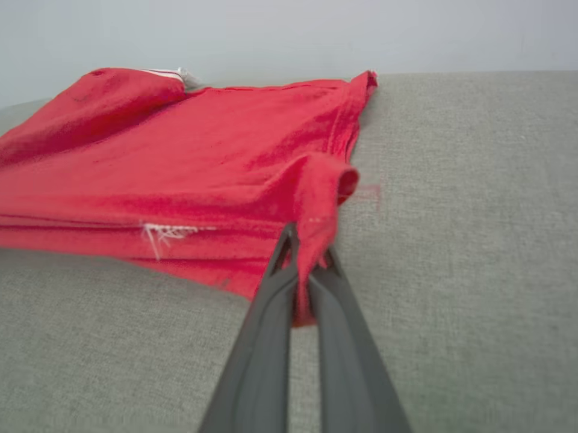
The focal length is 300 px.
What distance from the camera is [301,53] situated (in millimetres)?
467

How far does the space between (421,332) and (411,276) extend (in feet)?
0.096

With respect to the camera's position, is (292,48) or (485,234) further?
(292,48)

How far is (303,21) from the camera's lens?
0.430 metres

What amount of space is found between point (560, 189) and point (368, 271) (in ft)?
0.443

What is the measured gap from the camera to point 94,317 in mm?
178

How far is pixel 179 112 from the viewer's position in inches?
13.10

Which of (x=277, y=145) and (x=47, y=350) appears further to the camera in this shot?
(x=277, y=145)

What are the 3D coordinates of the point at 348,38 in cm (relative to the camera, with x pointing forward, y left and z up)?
(43.4, -8.9, 26.7)

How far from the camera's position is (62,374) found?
16.2cm

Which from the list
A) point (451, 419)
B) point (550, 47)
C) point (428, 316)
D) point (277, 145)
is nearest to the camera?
point (451, 419)

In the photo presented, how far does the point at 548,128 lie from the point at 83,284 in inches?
13.58

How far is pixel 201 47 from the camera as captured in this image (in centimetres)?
50.1

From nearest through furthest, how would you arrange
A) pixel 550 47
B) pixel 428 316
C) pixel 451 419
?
pixel 451 419 < pixel 428 316 < pixel 550 47

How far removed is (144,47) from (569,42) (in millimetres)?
658

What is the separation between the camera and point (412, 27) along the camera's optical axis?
0.401m

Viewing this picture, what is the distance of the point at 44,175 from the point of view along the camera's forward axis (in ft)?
0.844

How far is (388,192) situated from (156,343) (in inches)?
6.44

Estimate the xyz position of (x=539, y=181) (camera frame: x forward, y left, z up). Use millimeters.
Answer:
(180, -161, 23)

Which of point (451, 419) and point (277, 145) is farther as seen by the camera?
point (277, 145)

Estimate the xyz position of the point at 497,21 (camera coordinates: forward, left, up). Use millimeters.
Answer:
(369, -278, 260)

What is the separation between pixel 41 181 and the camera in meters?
0.247

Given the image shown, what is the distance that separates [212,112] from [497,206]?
27.0 cm
